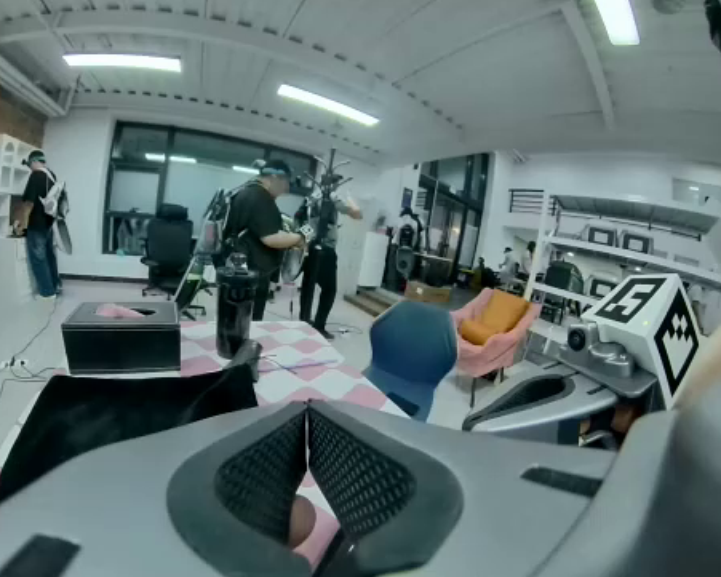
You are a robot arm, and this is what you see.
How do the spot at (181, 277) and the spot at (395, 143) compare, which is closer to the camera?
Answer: The spot at (181, 277).
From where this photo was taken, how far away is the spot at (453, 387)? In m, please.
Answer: About 2.00 metres.
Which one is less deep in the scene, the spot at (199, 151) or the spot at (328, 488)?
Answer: The spot at (328, 488).
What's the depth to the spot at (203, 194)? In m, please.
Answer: About 3.16 metres.
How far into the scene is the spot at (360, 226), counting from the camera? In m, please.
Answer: About 3.91 metres.
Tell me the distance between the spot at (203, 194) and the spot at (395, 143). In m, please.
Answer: About 3.19 metres.
